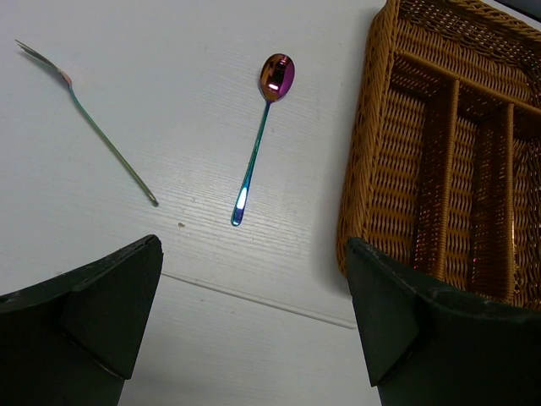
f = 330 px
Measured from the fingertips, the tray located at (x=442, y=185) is 31.0 cm away.
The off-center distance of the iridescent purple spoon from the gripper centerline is 2.1 cm right.
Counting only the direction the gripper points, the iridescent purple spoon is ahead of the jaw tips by 29.0 cm.
